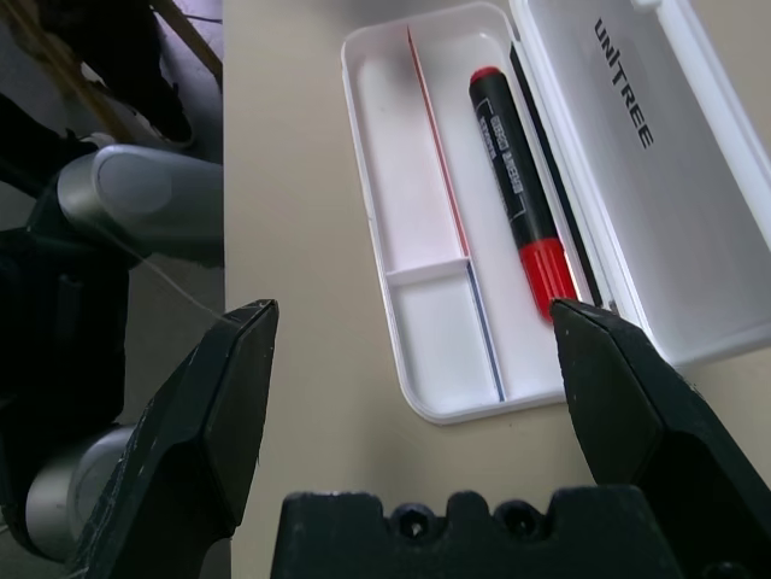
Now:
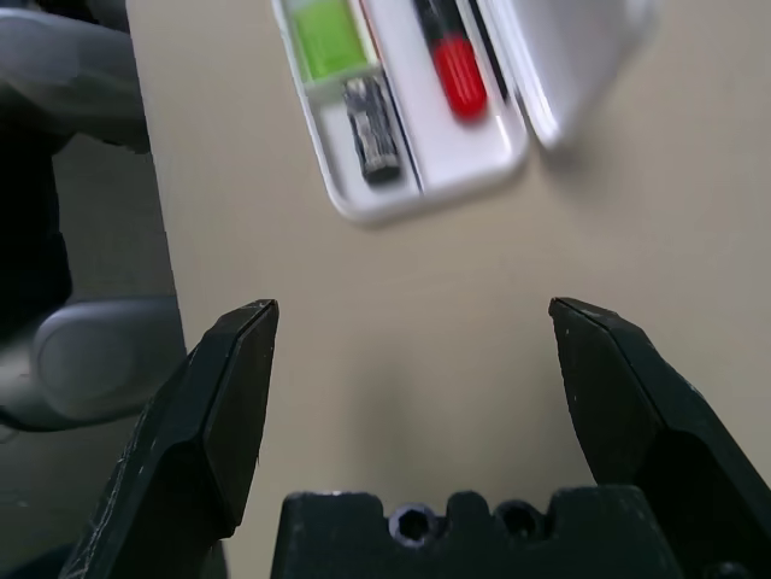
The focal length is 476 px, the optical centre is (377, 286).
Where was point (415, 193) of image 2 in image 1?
[494, 395]
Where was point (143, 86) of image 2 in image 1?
[228, 251]
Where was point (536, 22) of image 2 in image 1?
[639, 246]
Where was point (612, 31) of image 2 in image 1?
[744, 306]
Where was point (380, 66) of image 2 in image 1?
[465, 259]
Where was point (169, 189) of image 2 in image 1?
hidden
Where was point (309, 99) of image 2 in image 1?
[389, 284]
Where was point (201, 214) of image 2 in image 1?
hidden
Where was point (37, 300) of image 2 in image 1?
[91, 420]
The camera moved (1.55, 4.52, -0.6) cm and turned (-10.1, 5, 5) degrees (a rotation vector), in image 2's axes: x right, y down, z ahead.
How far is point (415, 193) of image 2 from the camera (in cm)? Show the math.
Same point in image 1: (494, 395)
Lens distortion: small
With the camera's turn undone = (494, 395) rotated by (10.1, -5, -5) degrees = (454, 300)
Shift in y = 300 - 193 = 107 px
Pixels from centre = 300 - 286 = 14 px
Depth = (focal length * move down - pixels from centre * move ahead) / shift = (476 * 4.52 - 14 * (-0.6)) / 107 = (2151.52 - (-8.4)) / 107 = 2159.92 / 107 = 20.2 cm
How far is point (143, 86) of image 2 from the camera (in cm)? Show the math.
Same point in image 1: (228, 251)
Lens distortion: small
With the camera's turn undone = (228, 251) rotated by (10.1, -5, -5) degrees = (170, 178)
Shift in y = 178 - 86 = 92 px
Pixels from centre = 178 - 286 = -108 px
Depth = (focal length * move down - pixels from centre * move ahead) / shift = (476 * 4.52 - (-108) * (-0.6)) / 92 = (2151.52 - 64.8) / 92 = 2086.72 / 92 = 22.7 cm
